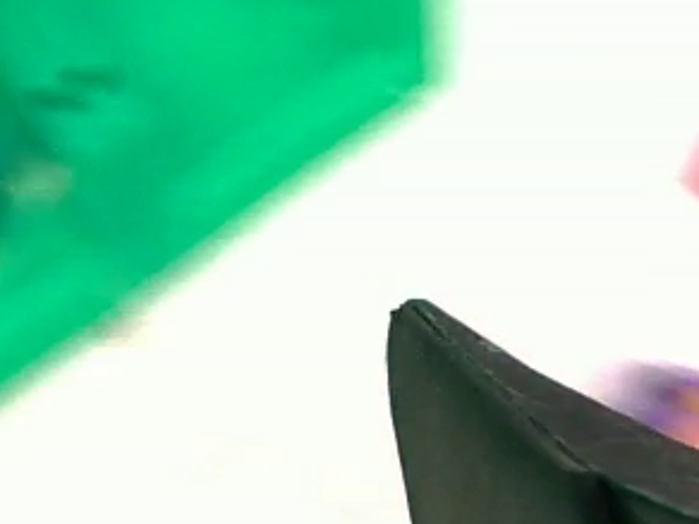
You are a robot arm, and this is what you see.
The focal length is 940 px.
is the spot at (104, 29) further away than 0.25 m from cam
yes

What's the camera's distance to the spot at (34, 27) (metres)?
approximately 0.229 m

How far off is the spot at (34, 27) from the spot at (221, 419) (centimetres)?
approximately 14.6 cm

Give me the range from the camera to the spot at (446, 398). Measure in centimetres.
approximately 12.0 cm

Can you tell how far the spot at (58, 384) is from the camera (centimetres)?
approximately 29.7 cm

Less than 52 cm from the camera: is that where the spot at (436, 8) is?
yes

